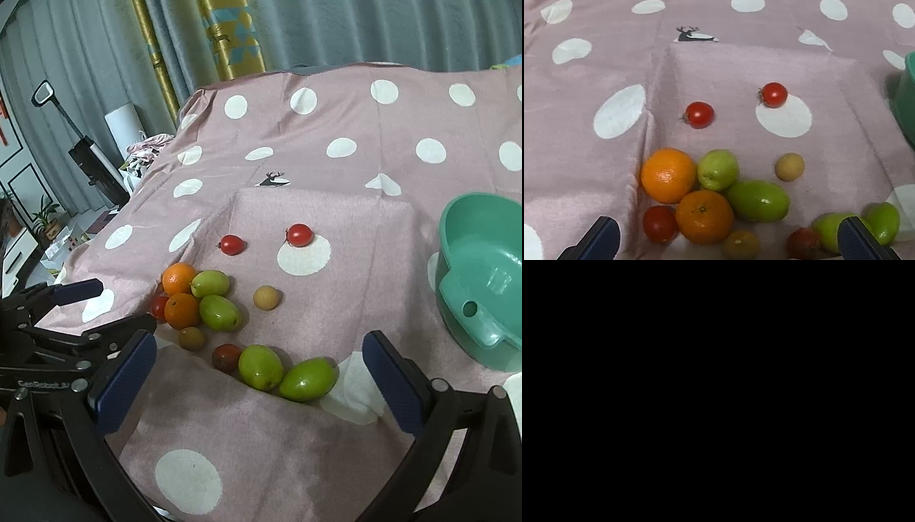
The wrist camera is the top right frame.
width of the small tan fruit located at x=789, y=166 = 0.029 metres.
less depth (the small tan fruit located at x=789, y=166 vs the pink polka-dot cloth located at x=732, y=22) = The small tan fruit.
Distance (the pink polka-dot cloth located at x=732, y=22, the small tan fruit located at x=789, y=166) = 0.318 metres.
